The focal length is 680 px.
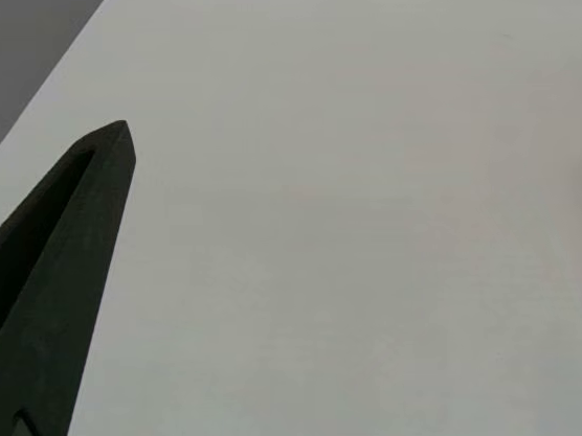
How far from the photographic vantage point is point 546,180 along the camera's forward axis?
432 millimetres

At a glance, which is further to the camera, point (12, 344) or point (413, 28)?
point (413, 28)

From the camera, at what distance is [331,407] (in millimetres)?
321

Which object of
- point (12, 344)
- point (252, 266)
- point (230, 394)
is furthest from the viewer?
point (252, 266)

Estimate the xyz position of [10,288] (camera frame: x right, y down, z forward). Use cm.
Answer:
(-3.6, 0.9, 9.0)

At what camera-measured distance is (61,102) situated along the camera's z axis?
1.578 ft

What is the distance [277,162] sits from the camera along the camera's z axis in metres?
0.439

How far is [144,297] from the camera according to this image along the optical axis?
36.3 cm

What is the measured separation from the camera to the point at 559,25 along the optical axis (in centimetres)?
57.5

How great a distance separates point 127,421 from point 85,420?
0.060 ft

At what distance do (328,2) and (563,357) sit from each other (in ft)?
1.257

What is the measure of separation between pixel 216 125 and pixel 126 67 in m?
0.100

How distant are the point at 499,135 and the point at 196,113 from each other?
8.40 inches

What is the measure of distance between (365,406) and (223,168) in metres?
0.183

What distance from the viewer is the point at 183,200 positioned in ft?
1.360

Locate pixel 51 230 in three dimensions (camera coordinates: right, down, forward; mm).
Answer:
(-33, 2, 96)

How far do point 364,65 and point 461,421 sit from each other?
30.0 cm

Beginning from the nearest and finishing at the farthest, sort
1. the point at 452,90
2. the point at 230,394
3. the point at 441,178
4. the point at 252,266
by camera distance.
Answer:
the point at 230,394 < the point at 252,266 < the point at 441,178 < the point at 452,90

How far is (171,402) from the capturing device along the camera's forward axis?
1.056ft

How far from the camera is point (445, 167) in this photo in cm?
43.9

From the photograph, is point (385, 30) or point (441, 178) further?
point (385, 30)

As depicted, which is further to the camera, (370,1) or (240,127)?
(370,1)

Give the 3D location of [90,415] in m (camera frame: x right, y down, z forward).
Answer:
(-0.089, 0.088, 0.317)
